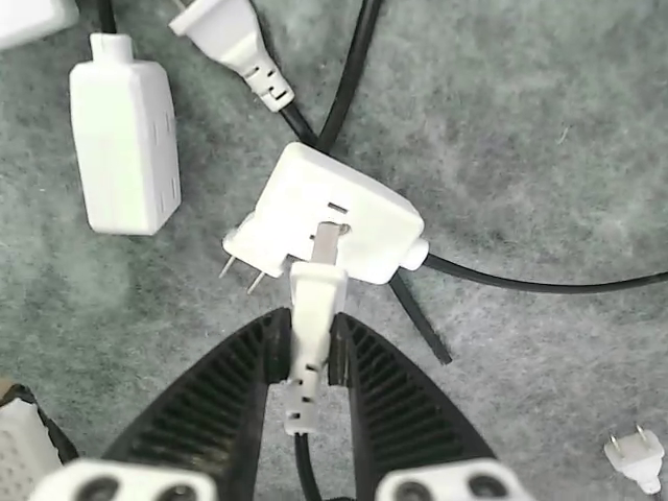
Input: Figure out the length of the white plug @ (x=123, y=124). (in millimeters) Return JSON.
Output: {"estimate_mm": 57}
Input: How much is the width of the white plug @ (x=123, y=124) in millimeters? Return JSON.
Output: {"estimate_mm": 30}
